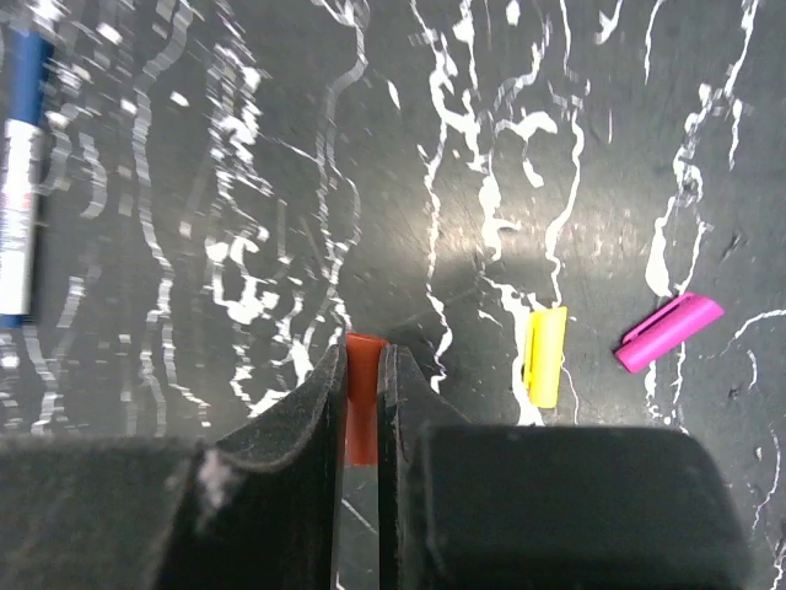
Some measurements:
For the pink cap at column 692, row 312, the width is 1.5 cm.
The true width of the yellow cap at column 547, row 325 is 1.4 cm.
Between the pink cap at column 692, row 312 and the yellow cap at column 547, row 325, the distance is 5.5 cm.
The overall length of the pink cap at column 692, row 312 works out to 4.1 cm.
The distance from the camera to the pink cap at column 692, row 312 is 18.7 cm.
